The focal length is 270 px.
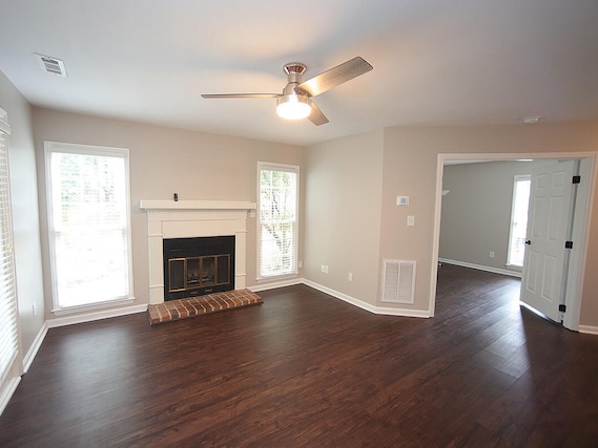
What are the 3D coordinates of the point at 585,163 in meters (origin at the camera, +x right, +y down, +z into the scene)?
(3.32, -0.71, 3.35)

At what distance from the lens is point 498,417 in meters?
2.02

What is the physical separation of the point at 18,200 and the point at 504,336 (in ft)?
16.8

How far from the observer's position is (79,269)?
311 cm

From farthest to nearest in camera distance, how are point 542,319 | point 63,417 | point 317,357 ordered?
point 542,319
point 317,357
point 63,417

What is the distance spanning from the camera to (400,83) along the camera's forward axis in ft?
7.47

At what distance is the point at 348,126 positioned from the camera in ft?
11.8

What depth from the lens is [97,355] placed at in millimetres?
2520

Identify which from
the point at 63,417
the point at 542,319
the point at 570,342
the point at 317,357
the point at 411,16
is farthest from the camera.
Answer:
the point at 542,319

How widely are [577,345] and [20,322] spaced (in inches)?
214

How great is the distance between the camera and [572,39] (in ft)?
5.52

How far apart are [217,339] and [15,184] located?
232 cm

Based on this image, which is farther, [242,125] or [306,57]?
[242,125]

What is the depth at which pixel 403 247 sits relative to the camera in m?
3.75

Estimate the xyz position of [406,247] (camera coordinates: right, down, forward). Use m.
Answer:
(1.43, 0.31, 3.74)

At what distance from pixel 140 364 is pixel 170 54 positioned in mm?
2585

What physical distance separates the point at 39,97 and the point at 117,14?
1.92 meters

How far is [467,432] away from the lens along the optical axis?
73.3 inches

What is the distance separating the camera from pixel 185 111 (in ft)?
9.75

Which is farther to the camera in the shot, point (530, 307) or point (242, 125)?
point (530, 307)

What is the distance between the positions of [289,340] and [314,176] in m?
2.78

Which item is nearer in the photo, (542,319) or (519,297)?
(542,319)

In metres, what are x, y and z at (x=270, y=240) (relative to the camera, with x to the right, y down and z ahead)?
(-0.50, 0.29, 4.66)
